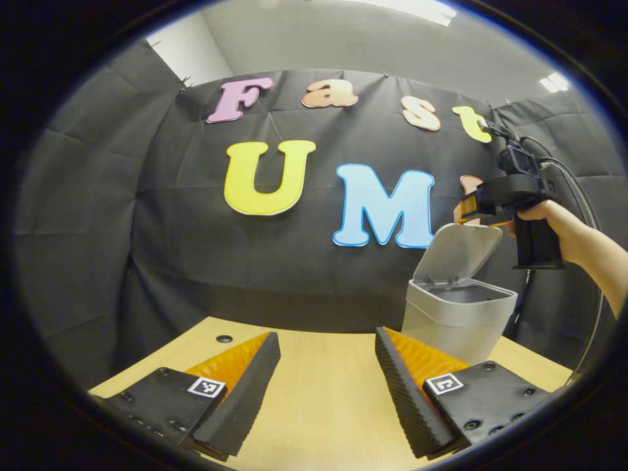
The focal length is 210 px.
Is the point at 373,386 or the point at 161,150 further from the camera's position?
the point at 161,150

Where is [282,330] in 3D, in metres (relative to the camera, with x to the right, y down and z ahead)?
(-0.116, 0.391, 0.684)

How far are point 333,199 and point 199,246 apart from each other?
50.7cm

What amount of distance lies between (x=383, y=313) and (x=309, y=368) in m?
0.347

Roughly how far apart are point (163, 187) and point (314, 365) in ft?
2.979

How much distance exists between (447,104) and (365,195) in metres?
0.655

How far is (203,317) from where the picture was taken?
27.04 inches

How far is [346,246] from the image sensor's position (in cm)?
66.5

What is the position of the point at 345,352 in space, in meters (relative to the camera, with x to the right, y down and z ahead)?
(0.093, 0.413, 0.550)

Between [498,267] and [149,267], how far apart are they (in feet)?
4.672

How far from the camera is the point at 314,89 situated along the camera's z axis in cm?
65.7

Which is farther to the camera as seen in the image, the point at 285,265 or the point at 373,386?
the point at 285,265

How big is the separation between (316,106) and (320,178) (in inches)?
13.80

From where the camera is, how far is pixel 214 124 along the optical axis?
26.51 inches

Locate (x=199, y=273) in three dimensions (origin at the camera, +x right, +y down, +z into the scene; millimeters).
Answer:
(-423, 153, 677)

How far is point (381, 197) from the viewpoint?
2.074 feet

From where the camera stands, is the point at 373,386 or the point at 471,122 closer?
the point at 373,386

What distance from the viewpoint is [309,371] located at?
45.1 centimetres

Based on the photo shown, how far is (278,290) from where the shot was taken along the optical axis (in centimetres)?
67.0

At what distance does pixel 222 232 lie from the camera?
0.672m

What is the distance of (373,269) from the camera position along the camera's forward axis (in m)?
0.665
